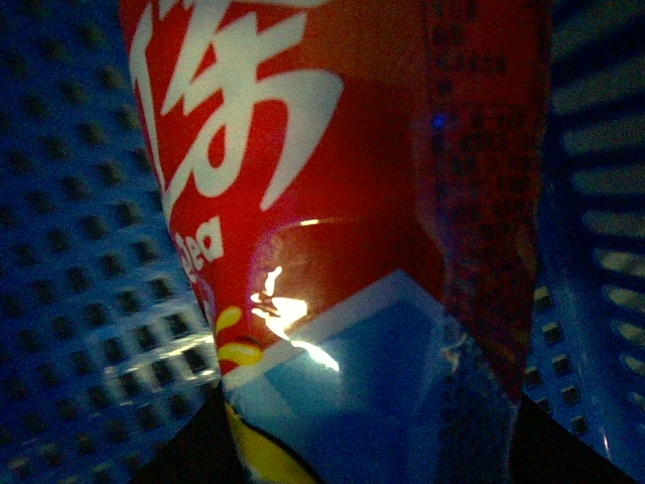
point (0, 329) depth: 15.4 cm
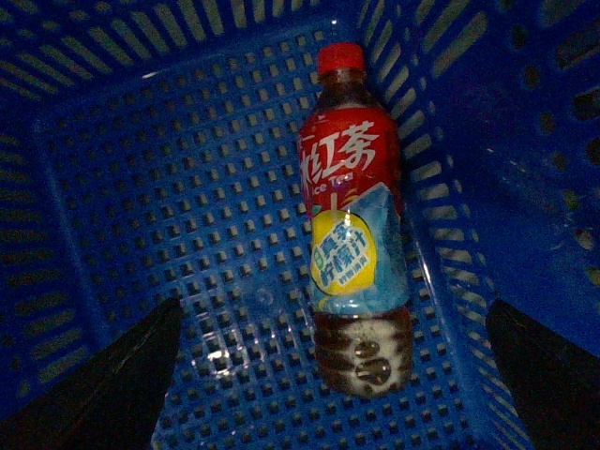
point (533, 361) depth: 8.2 cm
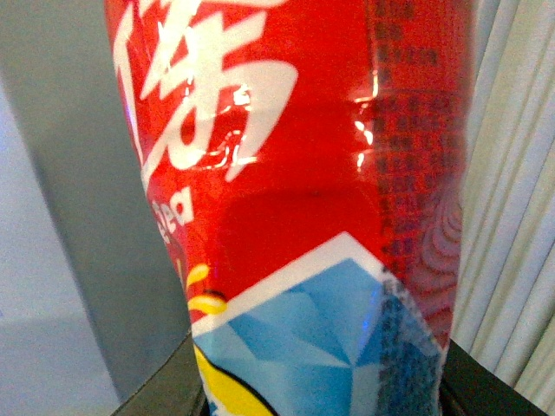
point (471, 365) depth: 6.9 cm
